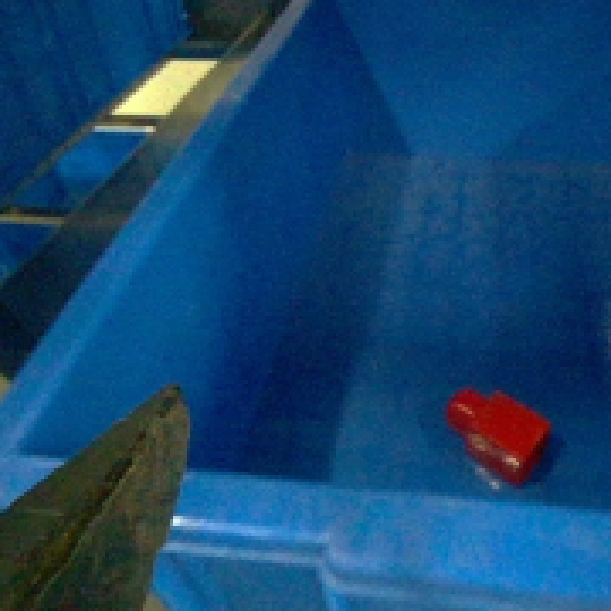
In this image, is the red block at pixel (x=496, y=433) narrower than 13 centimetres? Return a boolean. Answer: True
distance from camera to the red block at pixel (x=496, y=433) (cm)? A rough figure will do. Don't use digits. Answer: Thirty-five centimetres.
